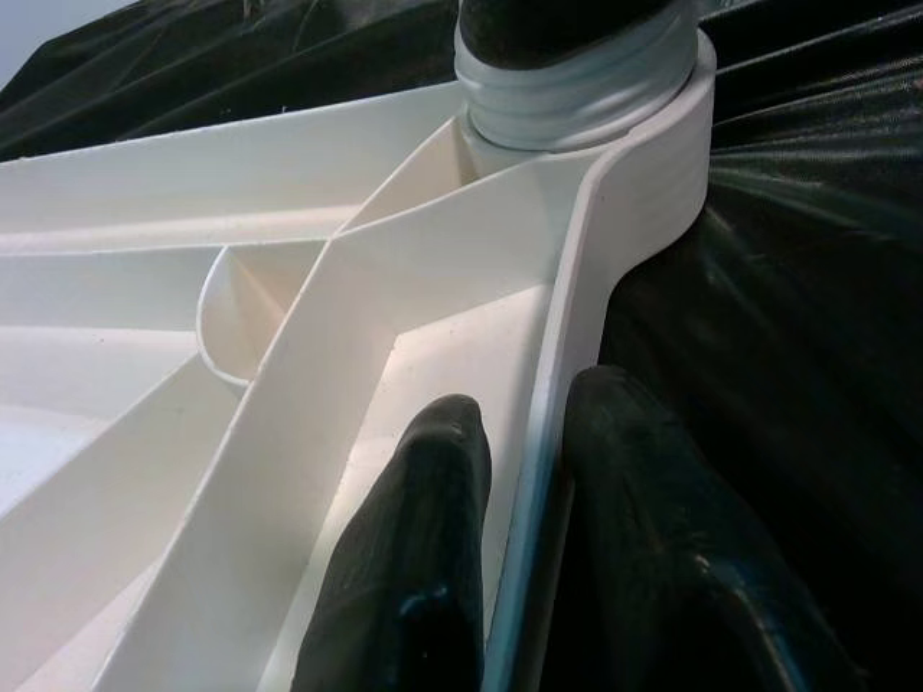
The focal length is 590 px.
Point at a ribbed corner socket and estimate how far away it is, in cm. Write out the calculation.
Pixel: (577, 85)
Endpoints: (457, 76), (690, 76)
Apparent span = 690 - 457 = 233 px
Actual span ≈ 5.1 cm
Distance from the camera = focal length × actual span / apparent span = 590 × 5.1 / 233 = 12.9 cm
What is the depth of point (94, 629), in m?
0.132
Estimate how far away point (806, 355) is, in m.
0.120
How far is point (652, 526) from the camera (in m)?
0.062
